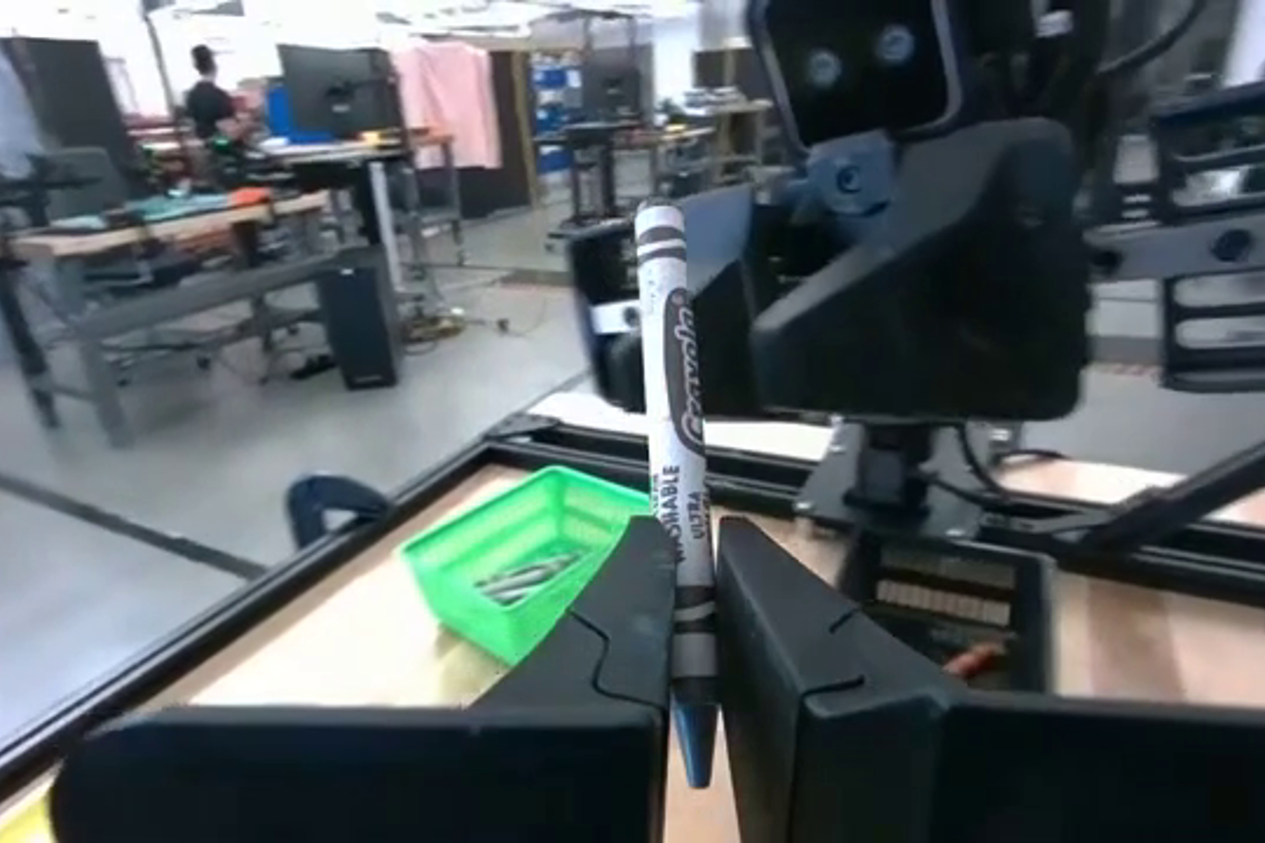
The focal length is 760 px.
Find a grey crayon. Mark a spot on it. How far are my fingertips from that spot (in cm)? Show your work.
Where the fingertips would meet: at (686, 560), depth: about 11.0 cm
Grey crayon: at (666, 401), depth: about 11.0 cm
Forward = object depth - fingertip depth = 11.0 - 11.0 = 0.0 cm
Right of the fingertips: about -0.3 cm
Down from the fingertips: about -2.3 cm
Distance = sqrt(forward^2 + right^2 + down^2) = sqrt(0.0^2 + (-0.3)^2 + (-2.3)^2) = 2.3 cm
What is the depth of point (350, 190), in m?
4.194
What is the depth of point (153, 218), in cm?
312.1
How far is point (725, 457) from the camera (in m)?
0.678
